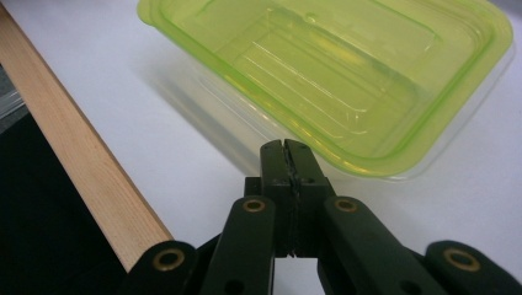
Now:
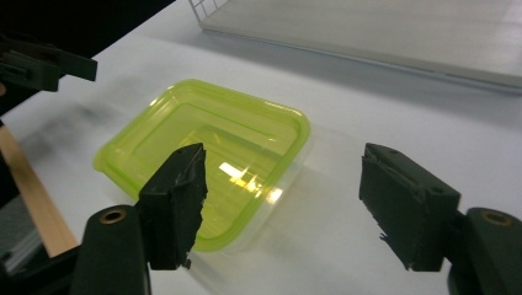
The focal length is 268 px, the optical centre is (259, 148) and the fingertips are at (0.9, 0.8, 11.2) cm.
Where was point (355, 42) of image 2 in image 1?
out of view
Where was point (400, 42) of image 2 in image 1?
out of view
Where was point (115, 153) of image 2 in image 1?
[172, 1]
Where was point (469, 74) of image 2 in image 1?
out of view
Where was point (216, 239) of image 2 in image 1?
[373, 159]
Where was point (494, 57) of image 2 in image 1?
out of view
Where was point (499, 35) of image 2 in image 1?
out of view
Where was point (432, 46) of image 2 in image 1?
out of view
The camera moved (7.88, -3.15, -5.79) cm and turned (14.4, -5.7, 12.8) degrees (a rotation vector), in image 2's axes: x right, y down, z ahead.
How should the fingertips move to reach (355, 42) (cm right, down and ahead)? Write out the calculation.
In image 1: out of view, so can't triangulate
Depth by eye ≈ 27.3 cm
Right of the camera = (x − centre x) × depth ÷ focal length = (355 − 259) × 27.3 ÷ 268 = 9.8 cm
Down from the camera = (y − centre y) × depth ÷ focal length = (42 − 148) × 27.3 ÷ 268 = -10.8 cm
Offset = (right, down, depth) − fingertips = (9.8, -10.8, 27.3) − (0.9, 0.8, 11.2) = (8.9, -11.6, 16.1) cm
If I closed now, would that point be between the fingertips? no
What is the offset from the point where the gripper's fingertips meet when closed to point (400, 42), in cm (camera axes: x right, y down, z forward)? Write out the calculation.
In image 1: out of view, so can't triangulate
Depth by eye ≈ 25.2 cm
Right of the camera ≈ 13.4 cm
Down from the camera ≈ -10.1 cm
Offset = (right, down, depth) − fingertips = (13.4, -10.1, 25.2) − (0.9, 0.8, 11.2) = (12.5, -10.9, 14.0) cm
If I closed now, would that point be between the fingertips? no
